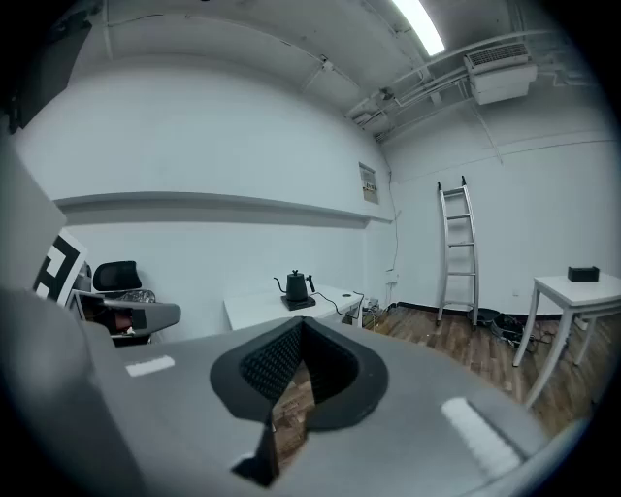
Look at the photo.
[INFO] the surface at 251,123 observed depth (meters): 1.0
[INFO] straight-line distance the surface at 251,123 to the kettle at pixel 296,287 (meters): 1.3
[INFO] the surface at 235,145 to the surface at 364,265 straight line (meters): 2.0
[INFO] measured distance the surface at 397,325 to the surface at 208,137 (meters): 2.8
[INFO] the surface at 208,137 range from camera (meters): 0.8
